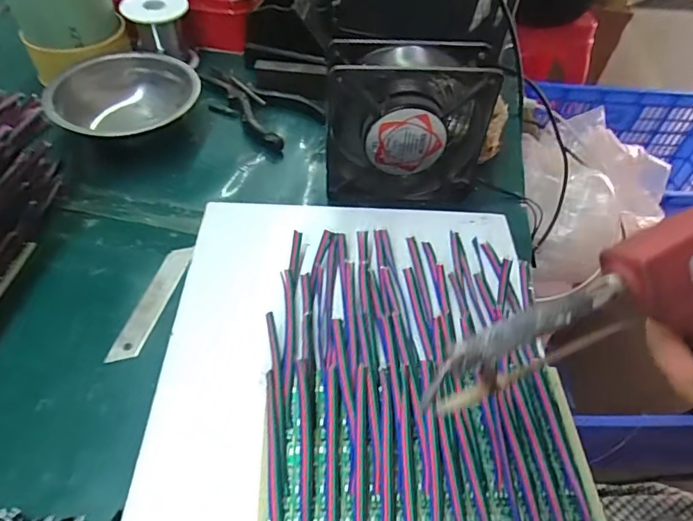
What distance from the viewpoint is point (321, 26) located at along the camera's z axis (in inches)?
19.09

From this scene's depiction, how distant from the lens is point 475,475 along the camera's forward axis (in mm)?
241

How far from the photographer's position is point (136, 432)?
281 mm

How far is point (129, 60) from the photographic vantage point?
17.99 inches

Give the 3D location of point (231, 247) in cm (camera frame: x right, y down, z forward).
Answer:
(-7.7, -0.9, 32.2)

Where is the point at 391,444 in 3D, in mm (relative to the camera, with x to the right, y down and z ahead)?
(23, 95, 249)

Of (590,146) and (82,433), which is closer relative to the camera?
(82,433)

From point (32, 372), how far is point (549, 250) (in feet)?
1.94

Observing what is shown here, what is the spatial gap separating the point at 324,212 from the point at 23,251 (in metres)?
0.23

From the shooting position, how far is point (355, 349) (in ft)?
0.90

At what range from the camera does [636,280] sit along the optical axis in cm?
20.0

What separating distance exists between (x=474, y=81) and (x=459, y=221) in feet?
0.32

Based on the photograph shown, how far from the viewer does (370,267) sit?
0.30 metres

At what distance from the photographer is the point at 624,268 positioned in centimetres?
20.2

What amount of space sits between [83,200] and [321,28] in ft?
0.92

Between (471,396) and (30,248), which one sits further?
(30,248)

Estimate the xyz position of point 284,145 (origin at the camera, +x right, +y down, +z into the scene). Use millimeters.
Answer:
(-57, -106, 441)

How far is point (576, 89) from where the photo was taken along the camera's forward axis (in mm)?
1262

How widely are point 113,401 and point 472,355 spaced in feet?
0.72

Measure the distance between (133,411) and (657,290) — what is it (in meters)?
0.28

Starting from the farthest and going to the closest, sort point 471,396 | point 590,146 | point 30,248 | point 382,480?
point 590,146 > point 30,248 > point 382,480 > point 471,396

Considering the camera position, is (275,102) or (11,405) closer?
(11,405)

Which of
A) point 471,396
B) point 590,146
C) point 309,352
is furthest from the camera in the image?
point 590,146
